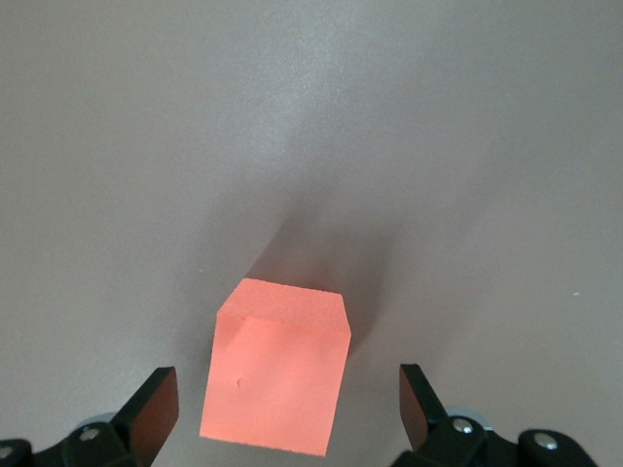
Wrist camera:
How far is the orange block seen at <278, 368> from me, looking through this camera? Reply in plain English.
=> I'd say 17.0cm.
